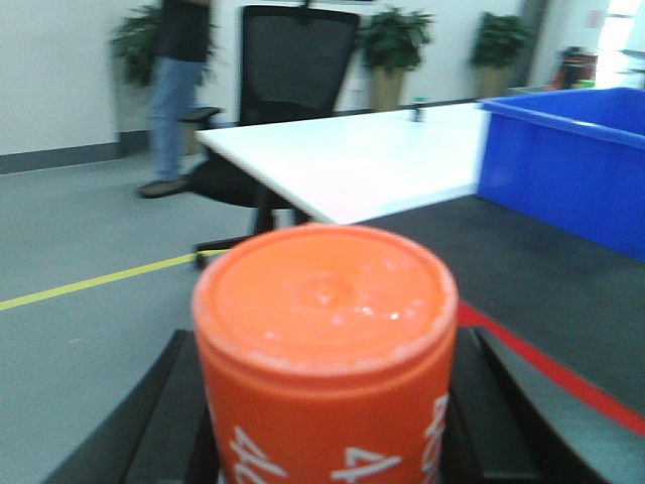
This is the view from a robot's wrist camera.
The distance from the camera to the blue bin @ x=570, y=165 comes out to 72 cm.
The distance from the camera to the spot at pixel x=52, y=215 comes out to 274 cm.
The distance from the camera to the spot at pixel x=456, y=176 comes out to 110 cm.
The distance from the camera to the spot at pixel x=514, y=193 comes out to 85 cm.
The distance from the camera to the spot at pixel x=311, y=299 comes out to 8 cm.
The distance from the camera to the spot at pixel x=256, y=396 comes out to 6 cm.
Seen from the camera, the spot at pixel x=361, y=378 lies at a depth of 6 cm.
